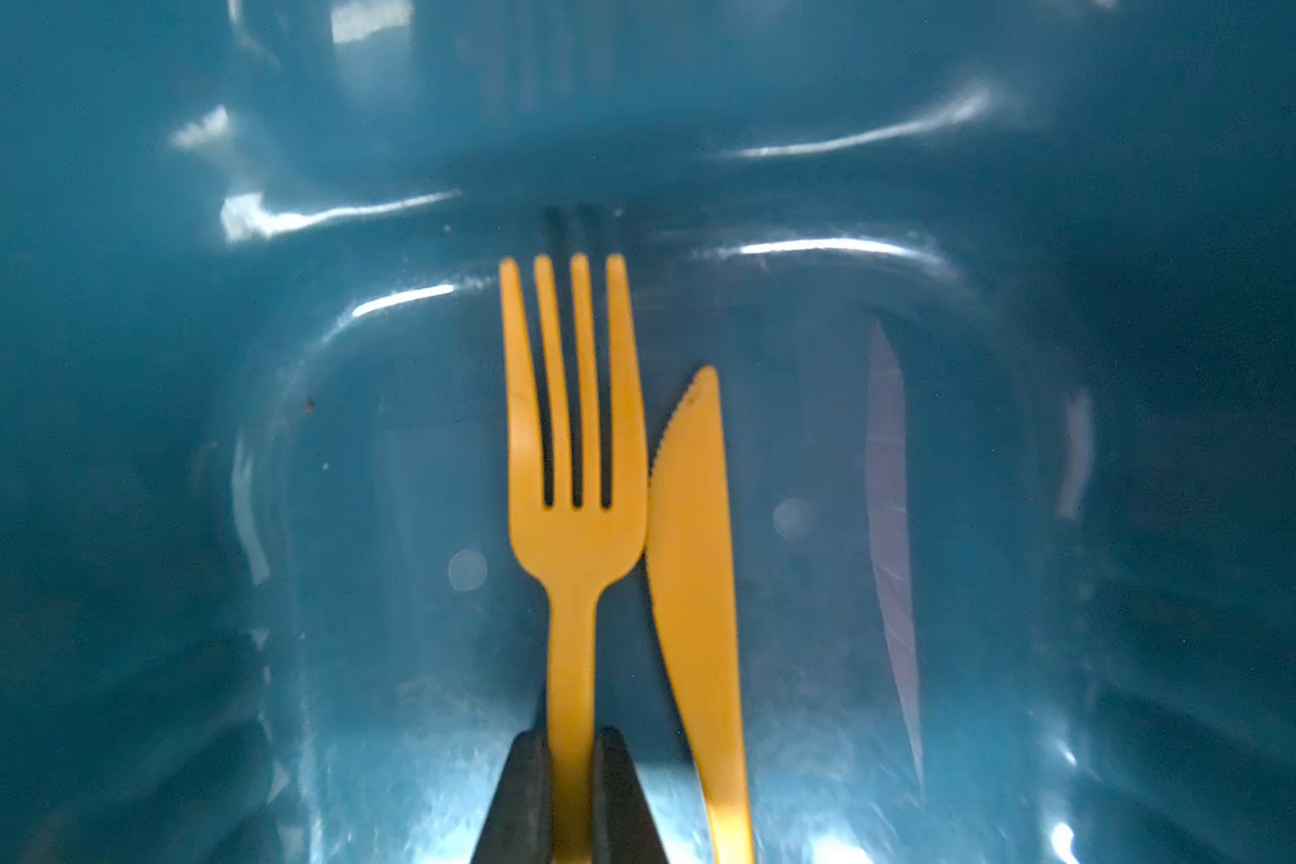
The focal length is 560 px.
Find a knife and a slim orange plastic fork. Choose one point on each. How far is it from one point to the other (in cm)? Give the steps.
Knife: at (688, 505), depth ≈ 9.2 cm
Slim orange plastic fork: at (577, 547), depth ≈ 9.2 cm
Offset across the image ≈ 1.9 cm
Depth offset = 9.2 - 9.2 = 0.0 cm
Total distance = √(offset across the image² + depth offset²) = √(1.9² + 0.0²) = 1.9 cm
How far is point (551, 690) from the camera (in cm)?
9.1
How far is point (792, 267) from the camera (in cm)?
8.5
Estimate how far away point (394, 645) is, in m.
0.101
